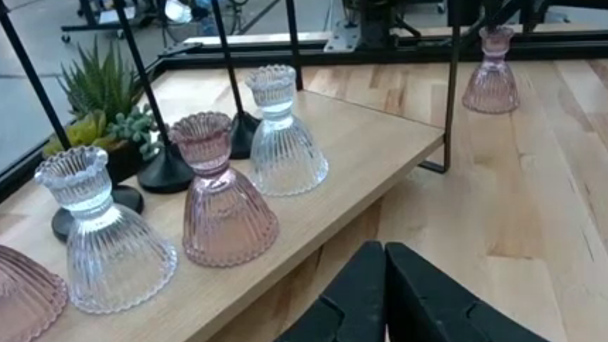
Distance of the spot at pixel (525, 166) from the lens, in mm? 449 mm
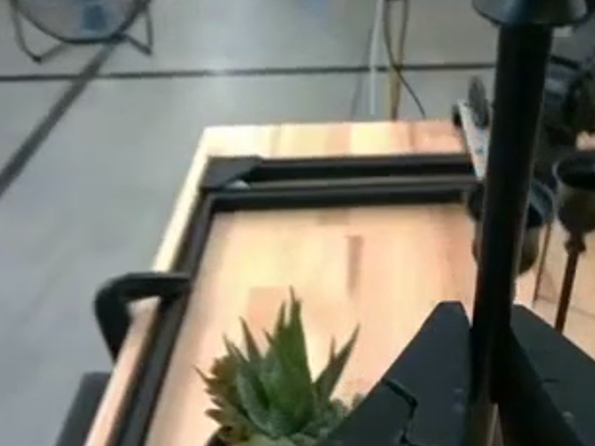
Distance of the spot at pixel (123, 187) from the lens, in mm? 2343 mm
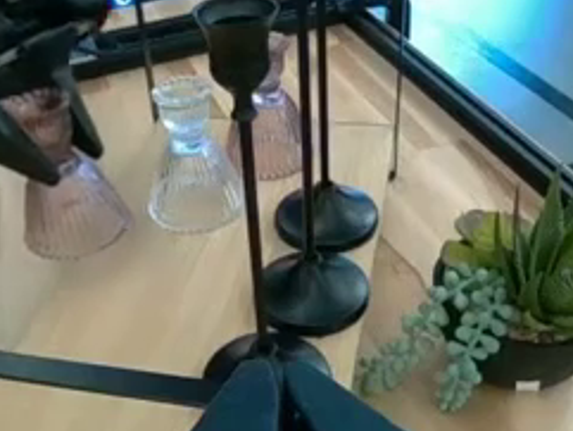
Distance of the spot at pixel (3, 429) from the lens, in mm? 391 mm
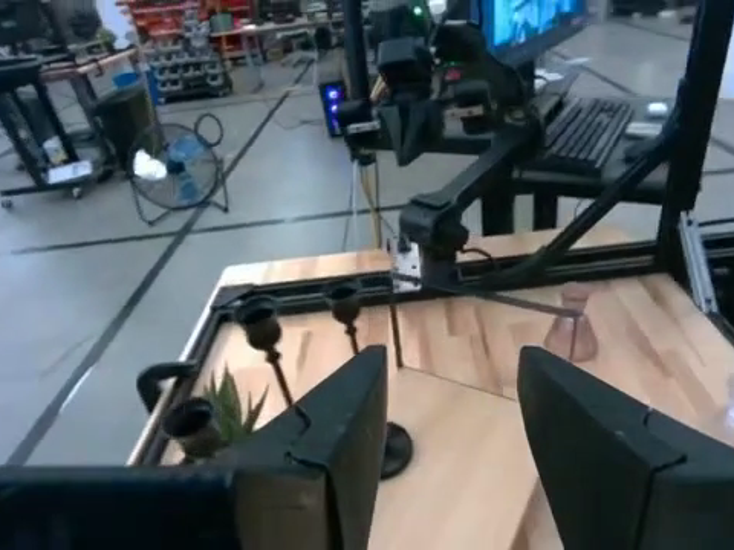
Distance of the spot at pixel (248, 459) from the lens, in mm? 61 mm
